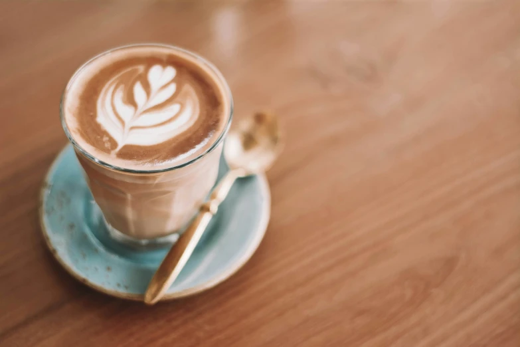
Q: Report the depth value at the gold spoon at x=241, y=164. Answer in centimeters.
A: around 40.8 centimeters
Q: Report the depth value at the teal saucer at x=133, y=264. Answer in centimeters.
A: around 36.0 centimeters
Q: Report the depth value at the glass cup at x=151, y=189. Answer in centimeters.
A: around 34.1 centimeters
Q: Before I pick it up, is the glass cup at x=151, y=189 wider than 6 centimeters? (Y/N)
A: Y
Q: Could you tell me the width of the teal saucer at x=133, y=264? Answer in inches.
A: around 4.5 inches
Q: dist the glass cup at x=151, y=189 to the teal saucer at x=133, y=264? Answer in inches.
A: around 1.8 inches
